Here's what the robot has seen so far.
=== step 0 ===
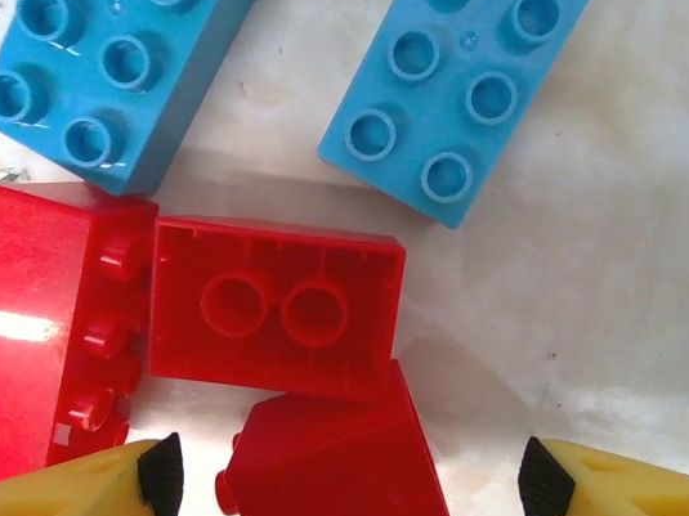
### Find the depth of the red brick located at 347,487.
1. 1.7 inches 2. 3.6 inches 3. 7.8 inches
2.

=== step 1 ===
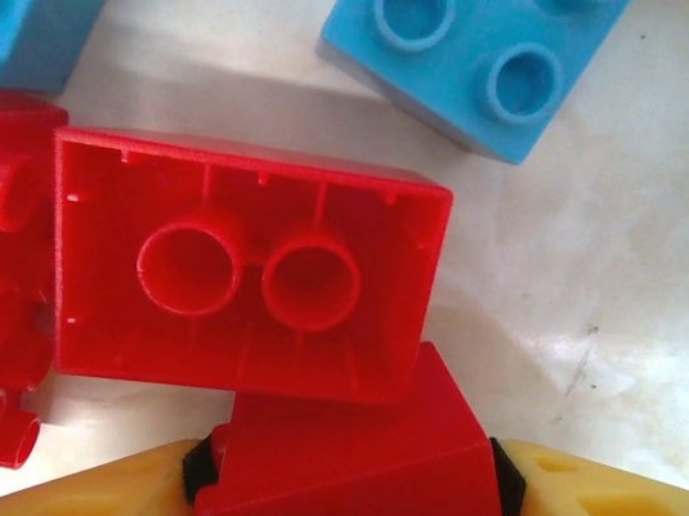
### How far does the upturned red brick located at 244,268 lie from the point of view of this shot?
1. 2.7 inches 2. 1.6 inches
1.

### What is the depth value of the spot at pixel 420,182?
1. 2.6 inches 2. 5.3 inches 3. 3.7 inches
1.

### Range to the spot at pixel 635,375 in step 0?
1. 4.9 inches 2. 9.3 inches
1.

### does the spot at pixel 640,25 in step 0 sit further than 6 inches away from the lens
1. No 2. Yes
1.

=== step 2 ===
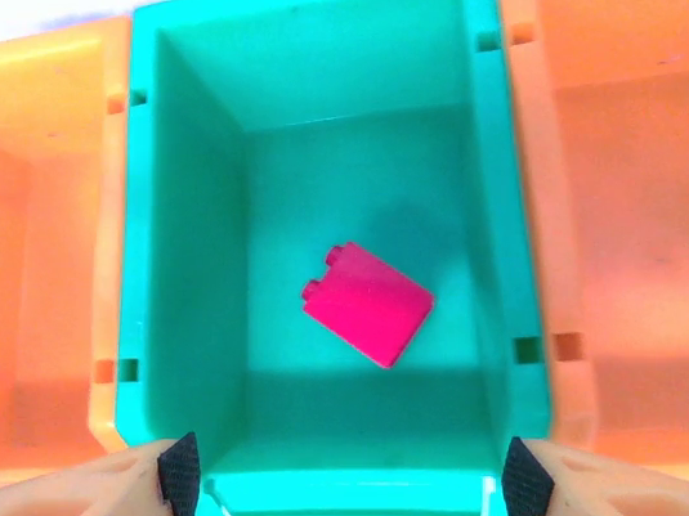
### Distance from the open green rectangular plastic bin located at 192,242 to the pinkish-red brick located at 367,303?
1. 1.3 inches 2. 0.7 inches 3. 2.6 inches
3.

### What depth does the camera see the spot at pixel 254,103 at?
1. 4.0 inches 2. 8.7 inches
2.

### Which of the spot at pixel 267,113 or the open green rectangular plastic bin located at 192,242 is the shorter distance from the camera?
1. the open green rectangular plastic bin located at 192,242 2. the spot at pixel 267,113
1.

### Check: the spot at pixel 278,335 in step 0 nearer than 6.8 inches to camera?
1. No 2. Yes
2.

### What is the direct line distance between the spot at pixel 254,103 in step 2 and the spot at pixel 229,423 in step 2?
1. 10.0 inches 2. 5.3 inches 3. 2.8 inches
2.

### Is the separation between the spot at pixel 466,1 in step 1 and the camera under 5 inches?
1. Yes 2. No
1.

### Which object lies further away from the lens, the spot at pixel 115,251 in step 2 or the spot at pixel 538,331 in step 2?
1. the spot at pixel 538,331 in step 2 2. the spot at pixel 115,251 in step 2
2.

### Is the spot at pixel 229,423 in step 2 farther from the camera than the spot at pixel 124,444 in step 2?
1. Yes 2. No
1.

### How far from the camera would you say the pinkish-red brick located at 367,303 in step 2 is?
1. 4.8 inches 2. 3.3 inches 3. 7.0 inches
3.

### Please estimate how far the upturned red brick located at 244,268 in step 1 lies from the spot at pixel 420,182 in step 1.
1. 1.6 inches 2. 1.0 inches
2.

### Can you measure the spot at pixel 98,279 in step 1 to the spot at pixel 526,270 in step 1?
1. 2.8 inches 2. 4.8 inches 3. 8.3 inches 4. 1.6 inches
1.

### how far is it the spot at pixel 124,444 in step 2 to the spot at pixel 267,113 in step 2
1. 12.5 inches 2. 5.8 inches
2.

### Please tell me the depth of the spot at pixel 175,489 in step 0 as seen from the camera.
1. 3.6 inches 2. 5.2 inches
1.

